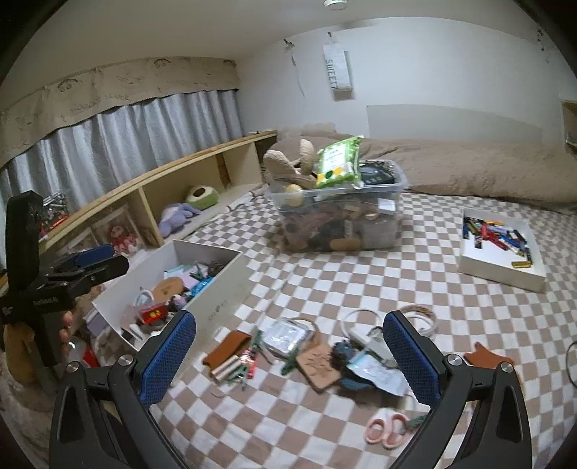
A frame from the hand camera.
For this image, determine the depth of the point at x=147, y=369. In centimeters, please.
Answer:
Approx. 6.1cm.
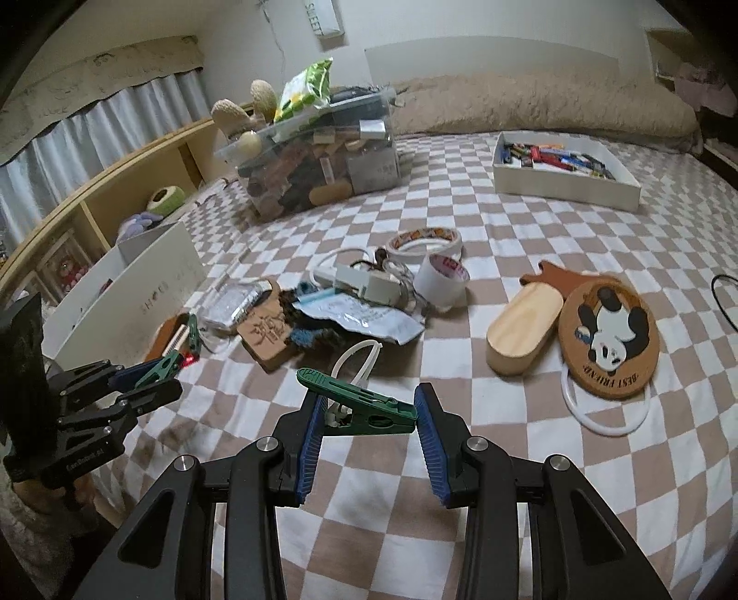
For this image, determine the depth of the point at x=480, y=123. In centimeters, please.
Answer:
Approx. 70.6cm.
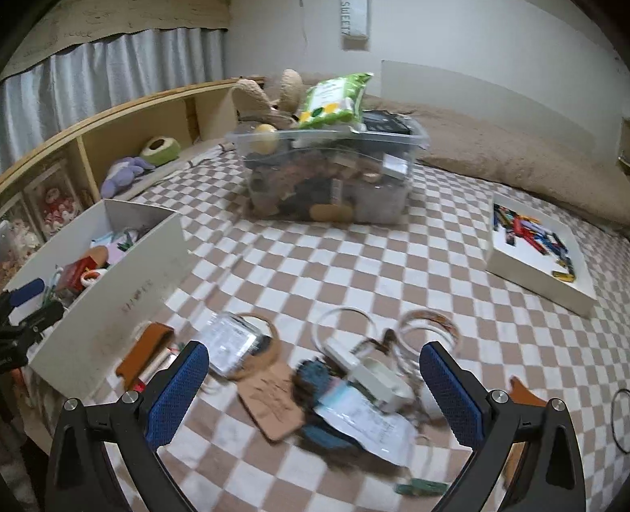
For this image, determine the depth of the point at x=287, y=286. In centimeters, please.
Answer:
Approx. 36.9cm.
